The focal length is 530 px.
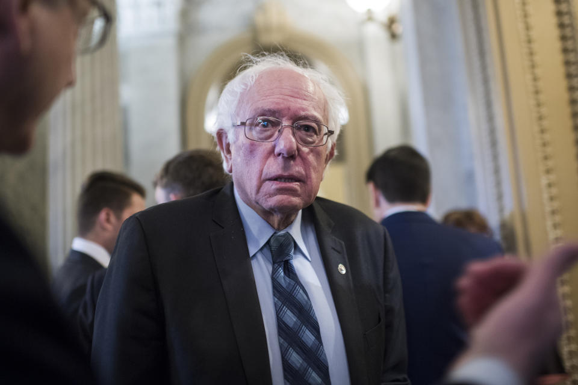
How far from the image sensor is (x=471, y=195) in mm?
6625

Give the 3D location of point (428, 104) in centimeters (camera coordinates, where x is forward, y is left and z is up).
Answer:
(670, -176, 110)

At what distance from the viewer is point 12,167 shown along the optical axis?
4.96 m

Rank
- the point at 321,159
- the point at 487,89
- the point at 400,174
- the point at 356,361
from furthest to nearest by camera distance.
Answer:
the point at 487,89
the point at 400,174
the point at 321,159
the point at 356,361

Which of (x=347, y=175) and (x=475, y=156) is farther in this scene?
(x=347, y=175)

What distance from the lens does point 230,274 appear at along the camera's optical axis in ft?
5.72

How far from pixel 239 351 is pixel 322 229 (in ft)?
1.94

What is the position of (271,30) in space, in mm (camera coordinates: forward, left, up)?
(10922, 352, 3315)

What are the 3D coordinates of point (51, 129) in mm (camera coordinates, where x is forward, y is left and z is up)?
(5473, 2441, 653)

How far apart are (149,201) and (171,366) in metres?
9.12

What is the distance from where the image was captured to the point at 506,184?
3.65 m

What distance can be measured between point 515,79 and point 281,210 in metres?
2.36

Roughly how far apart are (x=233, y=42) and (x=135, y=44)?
79.8 inches

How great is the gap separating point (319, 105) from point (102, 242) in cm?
180

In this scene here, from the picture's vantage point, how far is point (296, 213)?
6.60ft

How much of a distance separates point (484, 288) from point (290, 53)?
2142mm

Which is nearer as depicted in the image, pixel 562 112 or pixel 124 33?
pixel 562 112

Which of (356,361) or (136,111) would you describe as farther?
(136,111)

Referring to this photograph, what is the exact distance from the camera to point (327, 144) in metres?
2.17

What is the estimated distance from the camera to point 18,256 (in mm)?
753

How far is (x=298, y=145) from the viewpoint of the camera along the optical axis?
6.48 ft

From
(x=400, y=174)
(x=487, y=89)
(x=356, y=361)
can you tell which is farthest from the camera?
(x=487, y=89)

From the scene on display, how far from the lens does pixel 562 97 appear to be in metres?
3.46
